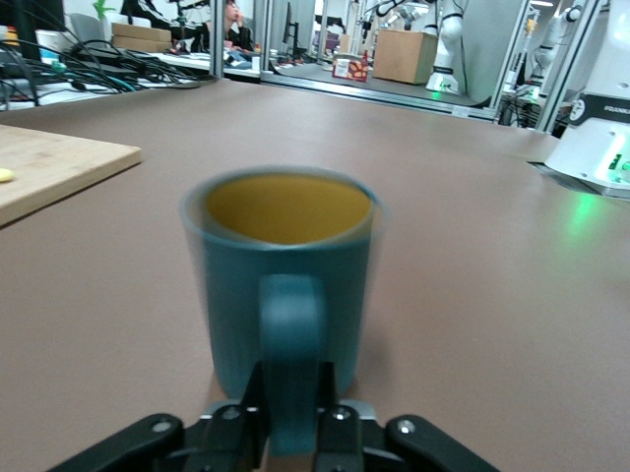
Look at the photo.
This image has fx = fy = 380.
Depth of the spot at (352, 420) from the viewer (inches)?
Its depth is about 4.5 inches.
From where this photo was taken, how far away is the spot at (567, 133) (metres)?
I'd say 0.714 metres.
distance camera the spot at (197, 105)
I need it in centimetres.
88.7 centimetres or so.
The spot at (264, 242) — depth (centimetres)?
20.2 centimetres from the camera.
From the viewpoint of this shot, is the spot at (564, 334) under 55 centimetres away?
yep
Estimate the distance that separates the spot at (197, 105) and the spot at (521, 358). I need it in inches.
It comes to 33.9 inches.
